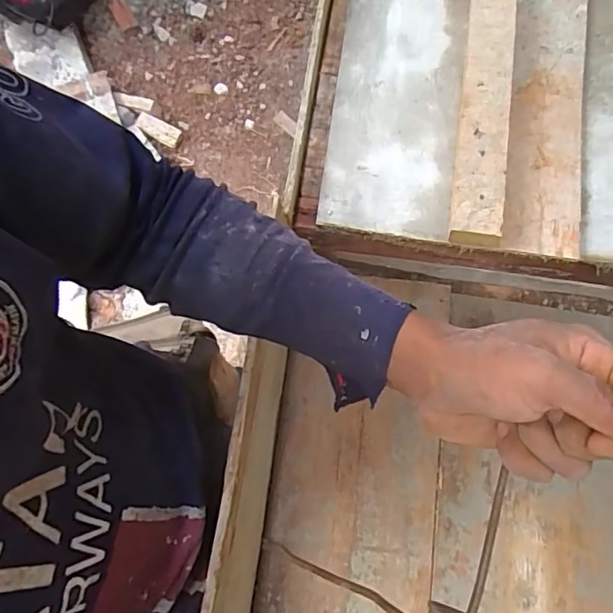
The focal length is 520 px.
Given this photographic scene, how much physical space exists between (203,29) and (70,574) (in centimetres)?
170.0

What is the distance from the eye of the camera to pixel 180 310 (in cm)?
39.5

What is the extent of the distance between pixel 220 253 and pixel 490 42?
1.420 feet

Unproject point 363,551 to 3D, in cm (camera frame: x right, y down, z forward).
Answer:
(6.8, 27.1, 58.9)

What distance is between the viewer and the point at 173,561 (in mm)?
426

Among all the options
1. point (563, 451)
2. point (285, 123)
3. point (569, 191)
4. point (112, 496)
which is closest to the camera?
point (563, 451)

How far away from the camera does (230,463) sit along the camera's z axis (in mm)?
452

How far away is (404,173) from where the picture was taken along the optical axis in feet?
1.90

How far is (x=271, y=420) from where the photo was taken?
0.63 meters

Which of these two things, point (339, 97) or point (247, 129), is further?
point (247, 129)

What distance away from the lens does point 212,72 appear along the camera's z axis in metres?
1.63

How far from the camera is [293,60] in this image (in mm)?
1615

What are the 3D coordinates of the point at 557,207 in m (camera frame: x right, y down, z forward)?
(0.277, -0.109, 0.541)

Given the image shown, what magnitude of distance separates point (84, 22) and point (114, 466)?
170.2 cm

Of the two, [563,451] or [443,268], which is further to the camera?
[443,268]

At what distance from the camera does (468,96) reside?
1.811 ft

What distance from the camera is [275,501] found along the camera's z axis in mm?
615

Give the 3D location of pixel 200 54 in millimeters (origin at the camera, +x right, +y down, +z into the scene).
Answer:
(-313, -780, 1642)

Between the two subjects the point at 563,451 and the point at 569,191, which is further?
the point at 569,191

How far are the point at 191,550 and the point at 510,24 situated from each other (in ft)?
2.03

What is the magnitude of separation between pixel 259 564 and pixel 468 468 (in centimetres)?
25.6

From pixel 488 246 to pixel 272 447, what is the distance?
33.7cm

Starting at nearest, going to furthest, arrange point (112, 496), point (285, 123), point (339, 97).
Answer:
point (112, 496) < point (339, 97) < point (285, 123)
